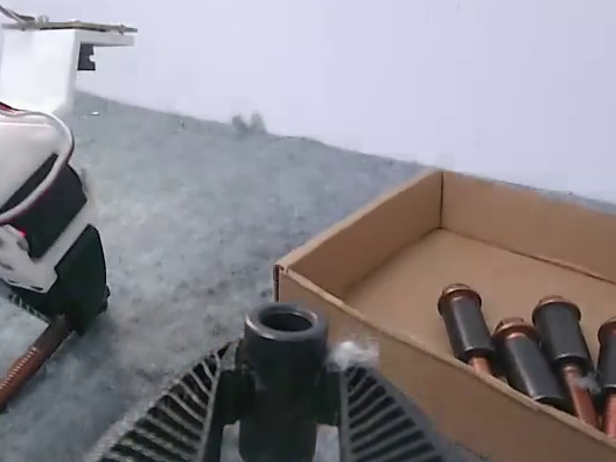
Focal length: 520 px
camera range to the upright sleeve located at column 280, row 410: 0.11 meters
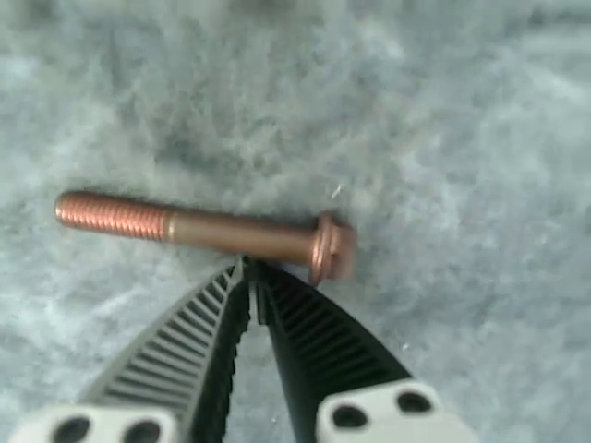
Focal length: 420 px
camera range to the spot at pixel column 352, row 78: 0.10 meters
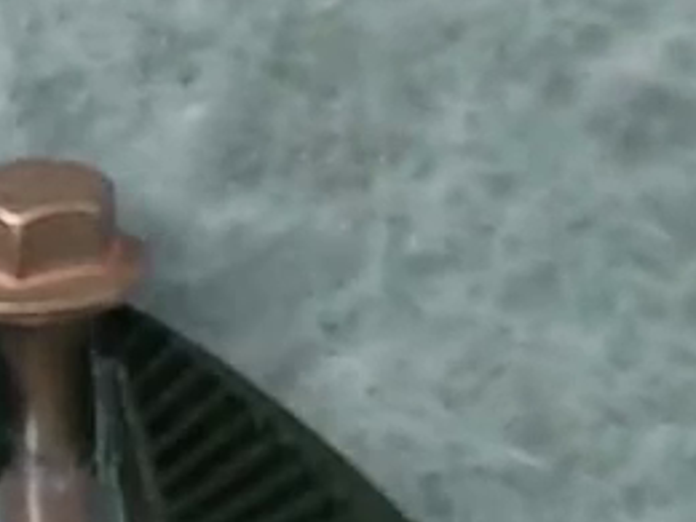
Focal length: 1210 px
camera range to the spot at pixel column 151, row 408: 0.11 meters
